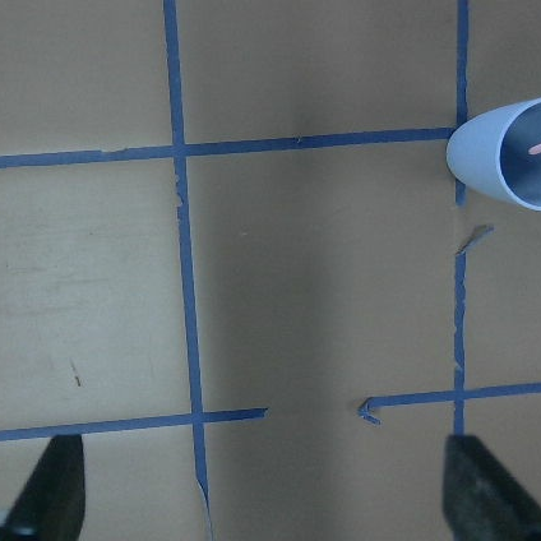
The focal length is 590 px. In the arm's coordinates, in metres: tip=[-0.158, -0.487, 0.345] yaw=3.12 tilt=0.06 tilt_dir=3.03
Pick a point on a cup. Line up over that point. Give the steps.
Cup: at (489, 158)
Spot straight below the gripper: (206, 256)
Gap right in the picture ≈ 0.194 m
Gap up in the picture ≈ 0.077 m
Picture right, in the arm's axes = (cos(yaw), sin(yaw)) = (cos(3.12), sin(3.12)) = (-1.000, 0.022)
Picture up, in the arm's axes = (-sin(yaw), cos(yaw)) = (-0.022, -1.000)
Move = gap right * picture right + gap up * picture up = 0.194 * (-1.000, 0.022) + 0.077 * (-0.022, -1.000) = (-0.196, -0.073) m
Target = tip + move = (-0.158, -0.487) + (-0.196, -0.073) = (-0.354, -0.560) m
Distance to move = sqrt((-0.196)^2 + (-0.073)^2) = 0.209 m
Lined up before moving (within 0.02 m)? 0.209 >= 0.02, so no
